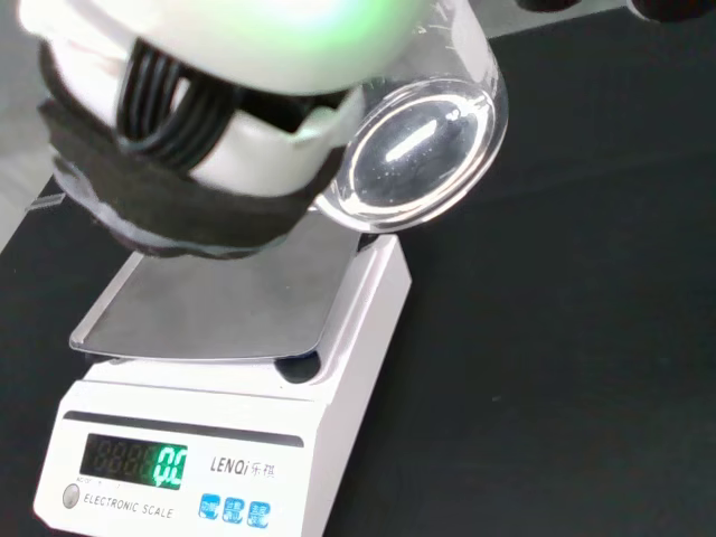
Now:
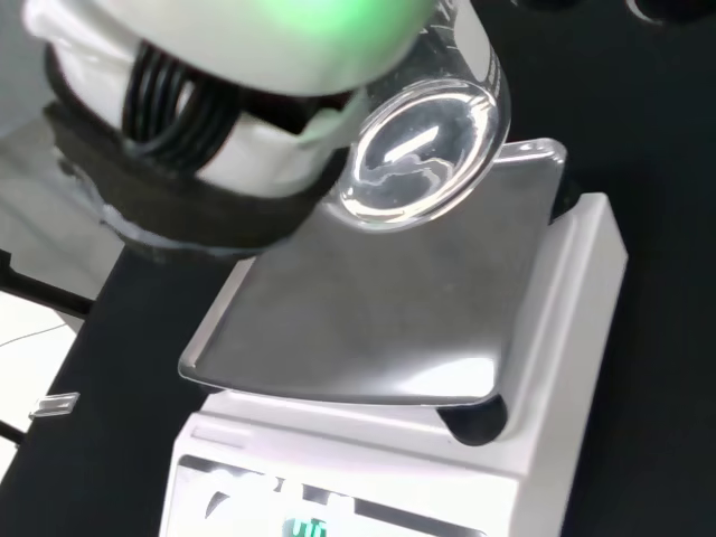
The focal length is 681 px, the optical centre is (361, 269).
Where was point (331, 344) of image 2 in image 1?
[197, 324]
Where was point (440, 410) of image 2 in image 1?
[275, 359]
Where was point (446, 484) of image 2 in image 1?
[275, 411]
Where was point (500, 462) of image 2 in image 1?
[314, 396]
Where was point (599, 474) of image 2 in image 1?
[380, 419]
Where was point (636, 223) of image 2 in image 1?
[420, 262]
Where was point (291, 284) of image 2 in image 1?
[165, 285]
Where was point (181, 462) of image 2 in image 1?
[66, 416]
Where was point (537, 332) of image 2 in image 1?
[344, 318]
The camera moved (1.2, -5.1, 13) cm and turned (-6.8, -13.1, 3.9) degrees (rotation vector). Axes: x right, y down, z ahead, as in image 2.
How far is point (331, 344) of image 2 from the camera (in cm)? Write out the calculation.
In image 1: (197, 324)
Lens distortion: small
Corrected for the turn = (197, 324) rotated by (6.8, 13.1, -3.9) degrees = (357, 248)
Shift in y = 248 − 344 = -96 px
Pixels from centre = 248 − 269 = -21 px
Depth = (focal length × move down − pixels from centre × move ahead) ÷ shift = (681 × (-5.1) − (-21) × 13) ÷ (-96) = (-3473.1 − (-273)) ÷ (-96) = -3200.1 ÷ (-96) = 33.3 cm
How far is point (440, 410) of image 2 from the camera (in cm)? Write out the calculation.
In image 1: (275, 359)
Lens distortion: small
Corrected for the turn = (275, 359) rotated by (6.8, 13.1, -3.9) degrees = (435, 278)
Shift in y = 278 − 410 = -132 px
Pixels from centre = 278 − 269 = 9 px
Depth = (focal length × move down − pixels from centre × move ahead) ÷ shift = (681 × (-5.1) − 9 × 13) ÷ (-132) = (-3473.1 − 117) ÷ (-132) = -3590.1 ÷ (-132) = 27.2 cm
